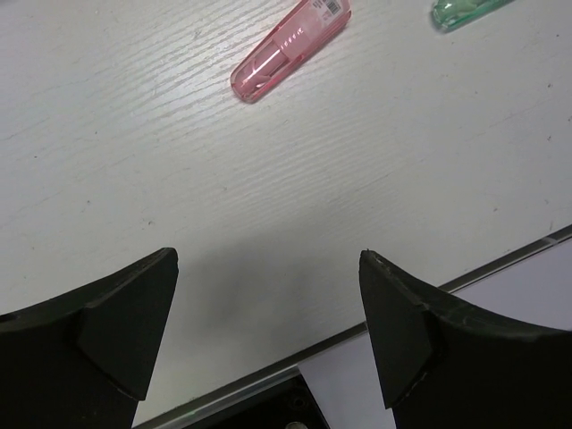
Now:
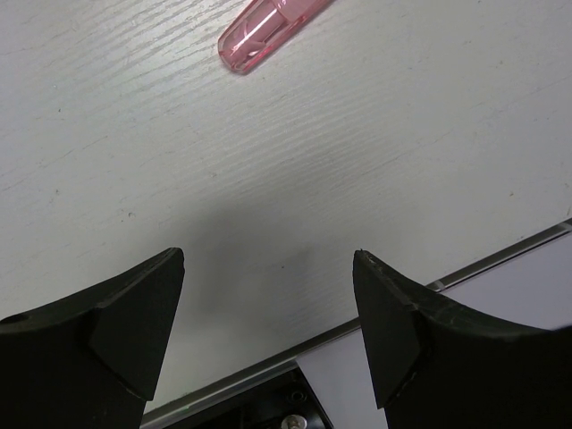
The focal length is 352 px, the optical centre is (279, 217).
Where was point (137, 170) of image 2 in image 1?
[158, 184]
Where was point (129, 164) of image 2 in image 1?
[151, 179]
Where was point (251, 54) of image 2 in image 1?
[258, 86]
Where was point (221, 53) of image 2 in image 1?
[233, 85]
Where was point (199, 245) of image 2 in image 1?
[210, 252]
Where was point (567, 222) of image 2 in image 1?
[550, 237]
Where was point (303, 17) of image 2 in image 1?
[302, 56]
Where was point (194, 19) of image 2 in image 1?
[211, 58]
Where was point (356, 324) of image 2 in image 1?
[358, 331]
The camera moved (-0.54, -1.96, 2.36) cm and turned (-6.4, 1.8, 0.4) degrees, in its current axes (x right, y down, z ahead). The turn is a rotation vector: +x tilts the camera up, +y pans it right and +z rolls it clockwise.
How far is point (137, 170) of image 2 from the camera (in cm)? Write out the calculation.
Match in image 1: (158, 184)
Lens distortion: small
With the camera's turn undone = (158, 184) rotated by (6.4, -1.8, -0.4) degrees = (143, 144)
Shift in y = 144 - 170 = -26 px
Pixels from centre = 144 - 217 = -73 px
Depth = (focal length * move down - pixels from centre * move ahead) / shift = (352 * (-1.96) - (-73) * 2.36) / (-26) = (-689.92 - (-172.28)) / (-26) = -517.64 / (-26) = 19.9 cm
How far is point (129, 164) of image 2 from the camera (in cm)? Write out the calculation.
Match in image 1: (151, 179)
Lens distortion: small
With the camera's turn undone = (151, 179) rotated by (6.4, -1.8, -0.4) degrees = (135, 139)
Shift in y = 139 - 164 = -25 px
Pixels from centre = 139 - 217 = -78 px
Depth = (focal length * move down - pixels from centre * move ahead) / shift = (352 * (-1.96) - (-78) * 2.36) / (-25) = (-689.92 - (-184.08)) / (-25) = -505.84 / (-25) = 20.2 cm
